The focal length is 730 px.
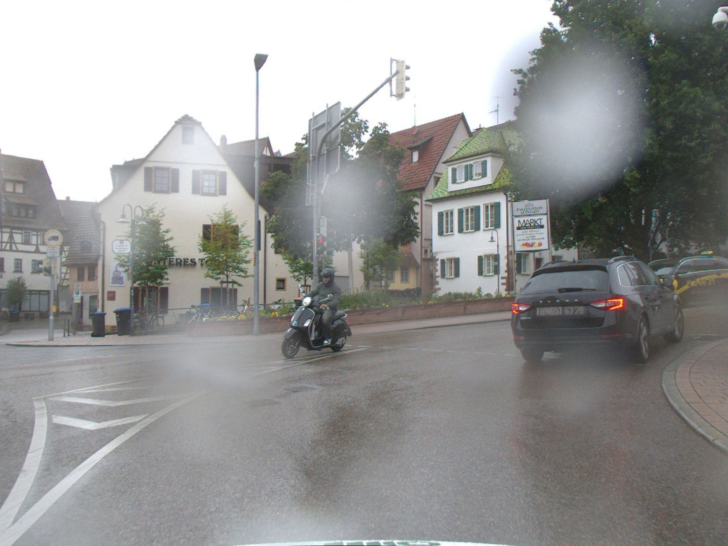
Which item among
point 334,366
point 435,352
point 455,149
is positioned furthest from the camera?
point 455,149

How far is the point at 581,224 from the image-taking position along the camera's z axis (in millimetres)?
33351

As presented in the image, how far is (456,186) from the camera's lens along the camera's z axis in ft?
173

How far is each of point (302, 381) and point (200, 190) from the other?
31165mm

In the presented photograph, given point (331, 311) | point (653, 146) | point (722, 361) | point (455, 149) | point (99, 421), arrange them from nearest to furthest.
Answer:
1. point (99, 421)
2. point (722, 361)
3. point (331, 311)
4. point (653, 146)
5. point (455, 149)

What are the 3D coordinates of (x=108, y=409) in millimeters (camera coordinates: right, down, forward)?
(-2911, 1482, 8306)

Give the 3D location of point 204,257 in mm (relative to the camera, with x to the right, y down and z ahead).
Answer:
(-8636, -789, 39584)

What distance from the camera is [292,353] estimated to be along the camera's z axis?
14.3 meters

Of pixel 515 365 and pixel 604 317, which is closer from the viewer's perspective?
pixel 604 317

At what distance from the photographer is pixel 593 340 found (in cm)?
976

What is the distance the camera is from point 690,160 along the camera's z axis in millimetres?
29470

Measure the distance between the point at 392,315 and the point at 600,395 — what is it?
53.4ft

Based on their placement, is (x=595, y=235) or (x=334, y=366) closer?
(x=334, y=366)

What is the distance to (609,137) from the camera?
3010 cm

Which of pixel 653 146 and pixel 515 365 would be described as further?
pixel 653 146

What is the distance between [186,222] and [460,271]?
20812 mm

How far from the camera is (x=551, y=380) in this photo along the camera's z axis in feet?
31.4

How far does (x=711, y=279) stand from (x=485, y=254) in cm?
2790

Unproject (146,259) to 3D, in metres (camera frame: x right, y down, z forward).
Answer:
(-10.69, -0.63, 35.80)

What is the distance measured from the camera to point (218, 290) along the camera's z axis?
1730 inches

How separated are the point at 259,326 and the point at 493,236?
28.4m

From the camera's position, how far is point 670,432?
6.55 meters

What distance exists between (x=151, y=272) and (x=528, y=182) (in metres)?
18.5
